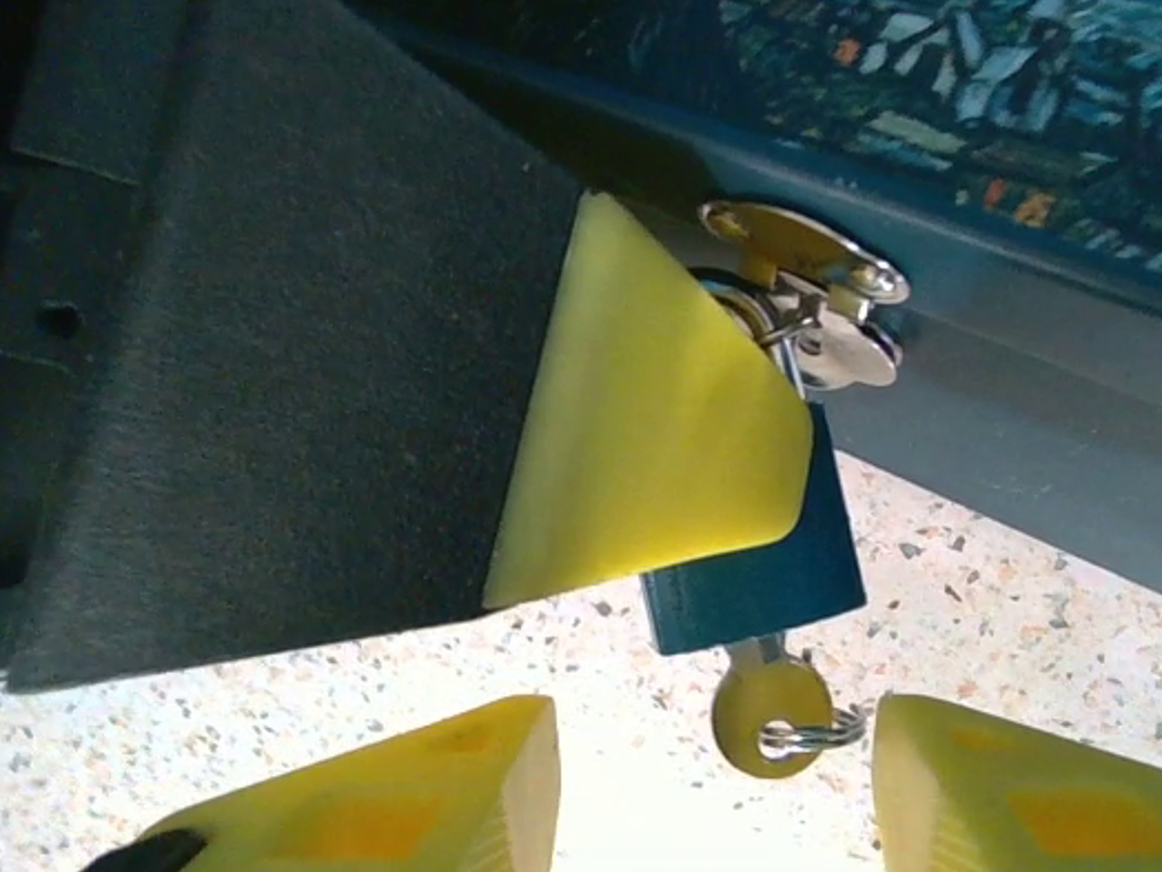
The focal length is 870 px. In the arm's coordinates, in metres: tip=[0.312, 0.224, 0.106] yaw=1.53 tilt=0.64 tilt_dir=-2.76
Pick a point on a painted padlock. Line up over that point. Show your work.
Painted padlock: at (726, 600)
Spot straight below the gripper: (844, 626)
Error right in the picture: about 0.002 m
Error up in the picture: about 0.015 m
Picture right, in the arm's axes = (cos(yaw), sin(yaw)) = (cos(1.53), sin(1.53)) = (0.041, 0.999)
Picture up, in the arm's axes = (-sin(yaw), cos(yaw)) = (-0.999, 0.041)
Move = error right * picture right + error up * picture up = 0.002 * (0.041, 0.999) + 0.015 * (-0.999, 0.041) = (-0.015, 0.003) m
Goal = tip + move = (0.312, 0.224) + (-0.015, 0.003) = (0.297, 0.227) m
Distance to move = sqrt((-0.015)^2 + 0.003^2) = 0.015 m
Lined up already (within 0.02 m)? 0.015 < 0.02, so yes
